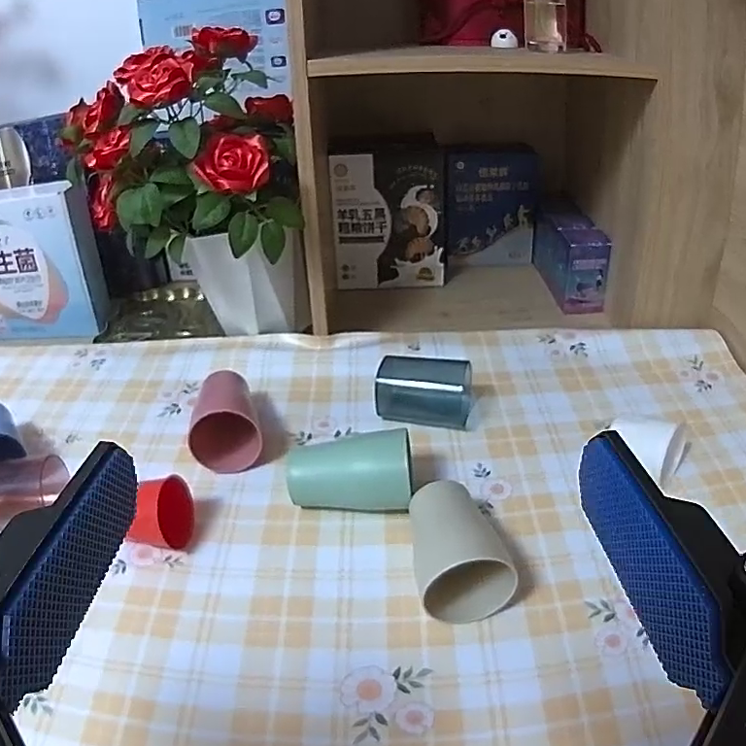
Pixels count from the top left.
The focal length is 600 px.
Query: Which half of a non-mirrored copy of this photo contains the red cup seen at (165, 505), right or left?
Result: Left.
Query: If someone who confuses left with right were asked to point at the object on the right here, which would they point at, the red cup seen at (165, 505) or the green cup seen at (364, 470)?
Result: The red cup.
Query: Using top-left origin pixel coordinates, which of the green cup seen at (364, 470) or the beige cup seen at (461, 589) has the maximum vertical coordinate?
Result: The beige cup.
